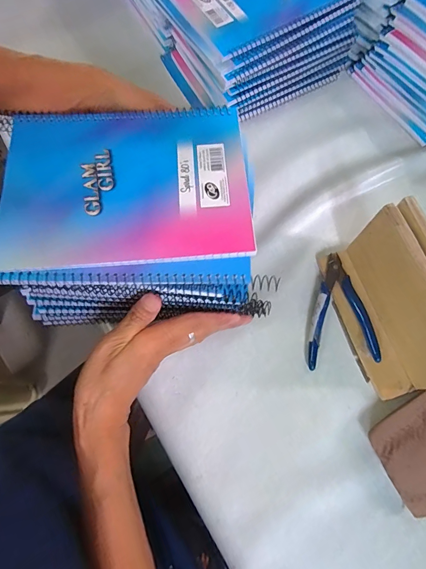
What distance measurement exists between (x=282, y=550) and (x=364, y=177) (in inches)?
15.83

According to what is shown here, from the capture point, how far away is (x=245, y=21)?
36.6cm

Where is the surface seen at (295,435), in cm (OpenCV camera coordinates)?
(8.1, 14.4, 34.3)

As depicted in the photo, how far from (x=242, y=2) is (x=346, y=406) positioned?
0.465 metres

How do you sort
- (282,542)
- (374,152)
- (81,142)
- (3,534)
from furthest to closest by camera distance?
(374,152), (282,542), (81,142), (3,534)

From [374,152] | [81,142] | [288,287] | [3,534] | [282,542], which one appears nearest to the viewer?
[3,534]

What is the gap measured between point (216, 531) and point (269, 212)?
32.2cm

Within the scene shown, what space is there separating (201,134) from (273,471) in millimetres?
317

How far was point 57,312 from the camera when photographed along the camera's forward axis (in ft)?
1.129

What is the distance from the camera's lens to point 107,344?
0.922 ft

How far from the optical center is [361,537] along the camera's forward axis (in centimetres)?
32.2

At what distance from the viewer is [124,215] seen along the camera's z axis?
0.271 metres

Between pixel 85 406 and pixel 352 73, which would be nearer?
pixel 85 406

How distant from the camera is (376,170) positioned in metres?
0.421

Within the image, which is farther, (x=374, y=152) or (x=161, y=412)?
(x=374, y=152)

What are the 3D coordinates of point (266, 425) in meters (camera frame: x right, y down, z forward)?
(0.054, 0.135, 0.347)

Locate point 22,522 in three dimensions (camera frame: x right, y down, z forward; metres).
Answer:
(-0.128, 0.159, 0.256)

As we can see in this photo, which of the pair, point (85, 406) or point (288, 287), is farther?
point (288, 287)

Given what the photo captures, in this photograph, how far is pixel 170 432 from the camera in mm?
353

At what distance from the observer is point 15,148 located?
0.959 ft

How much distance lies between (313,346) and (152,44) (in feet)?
1.567

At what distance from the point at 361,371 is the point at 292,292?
10.7 cm

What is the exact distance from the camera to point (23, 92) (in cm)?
29.0
